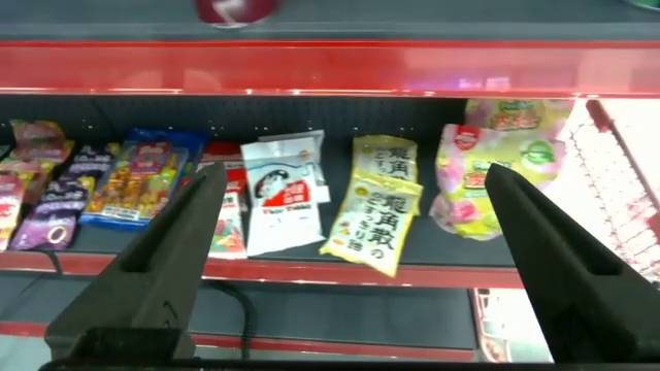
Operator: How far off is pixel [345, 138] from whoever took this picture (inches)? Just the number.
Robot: 29.0
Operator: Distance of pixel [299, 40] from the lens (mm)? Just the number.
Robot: 249
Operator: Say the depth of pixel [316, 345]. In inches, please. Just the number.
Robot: 34.8
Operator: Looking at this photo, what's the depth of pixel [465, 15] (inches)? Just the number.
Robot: 9.9
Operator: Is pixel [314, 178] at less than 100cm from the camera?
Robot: Yes
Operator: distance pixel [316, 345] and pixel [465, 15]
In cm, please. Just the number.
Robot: 84.0
